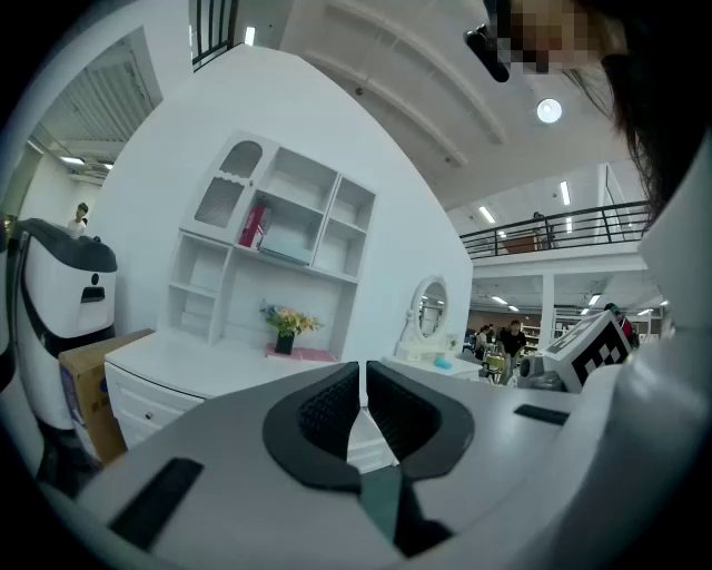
[request] Compute the depth of the point at (438, 351) in camera coordinates. Answer in a sentence.
[reply] The point at (438, 351) appears at a camera distance of 159.2 centimeters.
[request] What's the range from the camera to the point at (327, 238)? Answer in a sentence.
[reply] In this image, the depth of the point at (327, 238) is roughly 116.2 centimeters.
[request] Does the point at (230, 161) sit beyond the 30 centimeters mark from the camera? Yes or no?
[reply] Yes.
[request] Does the point at (330, 155) appear closer to the camera than the point at (388, 215) in this picture? Yes or no?
[reply] Yes.
[request] Distance of the point at (250, 308) from the lens? Answer in a sentence.
[reply] From where the picture was taken, the point at (250, 308) is about 92.2 centimeters away.
